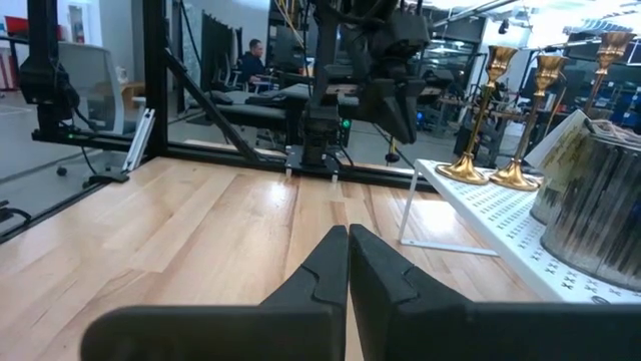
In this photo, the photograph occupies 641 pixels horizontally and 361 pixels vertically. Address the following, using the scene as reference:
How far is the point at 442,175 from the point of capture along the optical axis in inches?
16.31

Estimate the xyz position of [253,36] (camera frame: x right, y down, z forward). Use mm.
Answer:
(-776, -1752, 3904)

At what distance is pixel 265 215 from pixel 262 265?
0.477 ft

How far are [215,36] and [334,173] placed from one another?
3231 mm

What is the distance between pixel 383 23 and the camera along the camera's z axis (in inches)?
15.82

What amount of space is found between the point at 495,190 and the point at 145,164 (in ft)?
2.165

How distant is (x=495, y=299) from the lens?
0.414 m

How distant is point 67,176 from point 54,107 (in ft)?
0.802

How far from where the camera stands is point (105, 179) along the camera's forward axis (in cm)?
58.3

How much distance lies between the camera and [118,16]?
338.4 cm

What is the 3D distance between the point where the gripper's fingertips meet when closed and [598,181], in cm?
21.3

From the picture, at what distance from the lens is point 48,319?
29.3cm

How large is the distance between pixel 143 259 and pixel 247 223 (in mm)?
161

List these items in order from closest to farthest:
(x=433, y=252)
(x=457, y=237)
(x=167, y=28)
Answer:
1. (x=433, y=252)
2. (x=457, y=237)
3. (x=167, y=28)

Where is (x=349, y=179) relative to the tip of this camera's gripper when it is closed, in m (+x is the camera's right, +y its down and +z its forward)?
(0.062, -0.025, 0.669)

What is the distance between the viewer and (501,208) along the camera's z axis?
33.3 cm

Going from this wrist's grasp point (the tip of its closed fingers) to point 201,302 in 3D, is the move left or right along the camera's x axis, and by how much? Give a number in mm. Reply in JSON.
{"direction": "left", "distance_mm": 132}

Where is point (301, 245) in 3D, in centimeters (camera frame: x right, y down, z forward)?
(-2.4, 9.0, 47.4)

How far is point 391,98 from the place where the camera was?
1.282ft

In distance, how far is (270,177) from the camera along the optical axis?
0.717m

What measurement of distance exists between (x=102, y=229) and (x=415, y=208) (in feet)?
1.774

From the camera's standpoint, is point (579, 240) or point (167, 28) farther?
point (167, 28)

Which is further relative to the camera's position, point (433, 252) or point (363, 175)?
point (363, 175)

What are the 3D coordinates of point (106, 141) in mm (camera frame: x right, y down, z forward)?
(-487, -94, 744)

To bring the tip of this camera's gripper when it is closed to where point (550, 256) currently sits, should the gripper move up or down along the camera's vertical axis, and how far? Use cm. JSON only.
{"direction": "down", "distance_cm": 3.7}

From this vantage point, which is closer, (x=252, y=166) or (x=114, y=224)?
(x=114, y=224)

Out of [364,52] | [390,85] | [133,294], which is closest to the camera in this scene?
[133,294]
